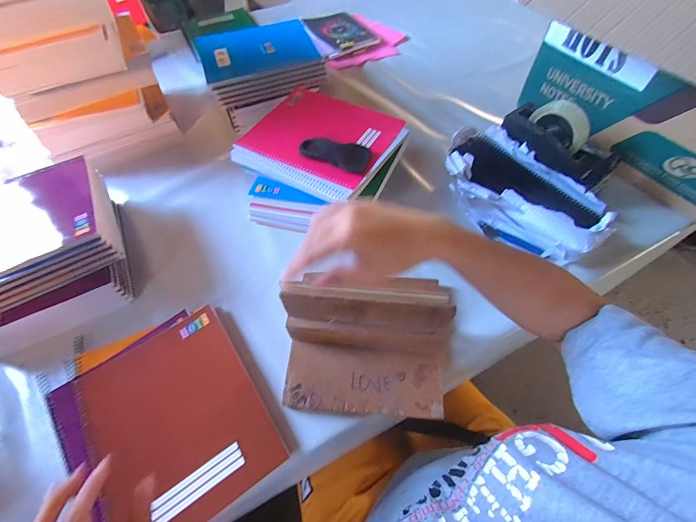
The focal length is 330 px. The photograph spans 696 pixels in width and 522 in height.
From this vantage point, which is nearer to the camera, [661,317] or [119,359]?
[119,359]

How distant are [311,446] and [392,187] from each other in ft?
1.569

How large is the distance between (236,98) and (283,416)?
633 millimetres

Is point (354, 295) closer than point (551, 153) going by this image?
Yes

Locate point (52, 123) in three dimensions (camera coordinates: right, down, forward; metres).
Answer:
(-0.545, -0.254, 0.600)

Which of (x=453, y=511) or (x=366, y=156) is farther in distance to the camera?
(x=366, y=156)

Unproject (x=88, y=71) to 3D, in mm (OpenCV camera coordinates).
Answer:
(-473, -346, 593)

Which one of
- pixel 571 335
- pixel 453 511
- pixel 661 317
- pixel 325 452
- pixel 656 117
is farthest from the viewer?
pixel 661 317

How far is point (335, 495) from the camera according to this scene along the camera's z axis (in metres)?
0.494

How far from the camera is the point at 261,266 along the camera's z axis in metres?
0.564

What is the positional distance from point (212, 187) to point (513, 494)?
25.81 inches

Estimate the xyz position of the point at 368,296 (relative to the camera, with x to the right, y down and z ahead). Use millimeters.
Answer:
(23, 41, 373)

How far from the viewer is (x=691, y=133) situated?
50.6 centimetres

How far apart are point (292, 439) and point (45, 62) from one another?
0.735 meters

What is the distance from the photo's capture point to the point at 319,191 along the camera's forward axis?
0.519m

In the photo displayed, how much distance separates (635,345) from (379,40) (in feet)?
3.067

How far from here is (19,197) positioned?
26.92 inches

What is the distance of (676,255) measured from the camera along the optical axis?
4.599 feet

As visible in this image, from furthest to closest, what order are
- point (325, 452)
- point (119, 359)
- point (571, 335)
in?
point (119, 359) > point (325, 452) > point (571, 335)

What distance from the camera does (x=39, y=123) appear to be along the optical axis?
1.942 ft

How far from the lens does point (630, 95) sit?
1.792 feet

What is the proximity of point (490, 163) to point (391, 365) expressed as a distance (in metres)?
0.462

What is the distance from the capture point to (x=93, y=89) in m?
0.618
